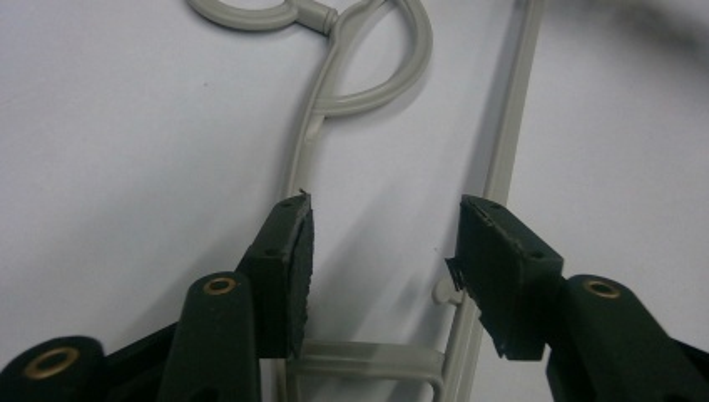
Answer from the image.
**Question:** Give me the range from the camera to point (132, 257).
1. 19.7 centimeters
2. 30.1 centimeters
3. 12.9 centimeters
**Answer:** 3

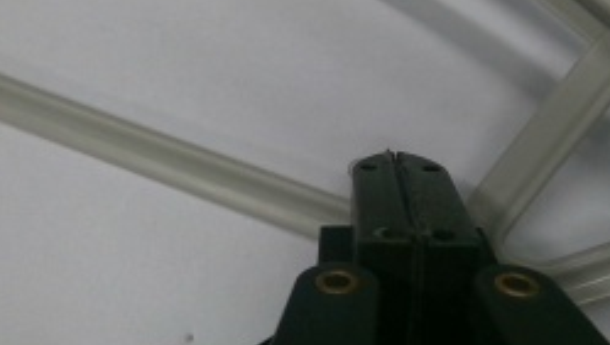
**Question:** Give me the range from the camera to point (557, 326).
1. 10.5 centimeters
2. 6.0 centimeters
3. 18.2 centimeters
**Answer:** 2

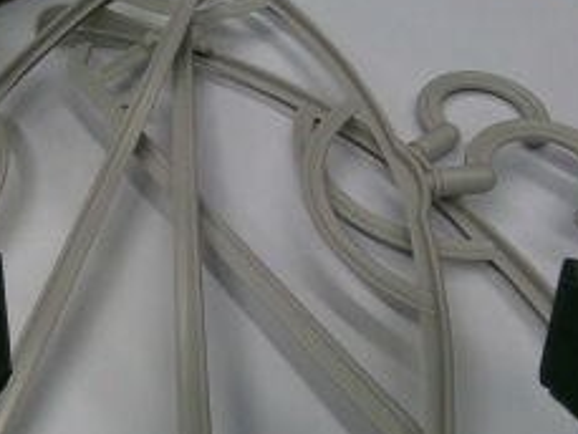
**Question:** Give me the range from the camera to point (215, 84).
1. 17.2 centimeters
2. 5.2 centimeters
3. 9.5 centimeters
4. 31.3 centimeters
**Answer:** 4

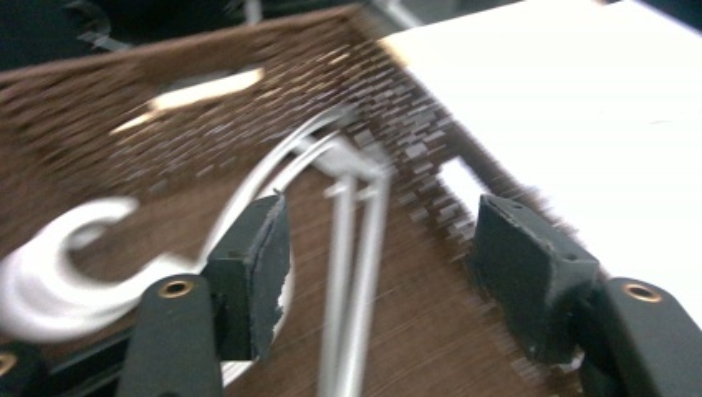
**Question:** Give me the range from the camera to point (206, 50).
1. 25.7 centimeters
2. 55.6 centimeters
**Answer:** 1

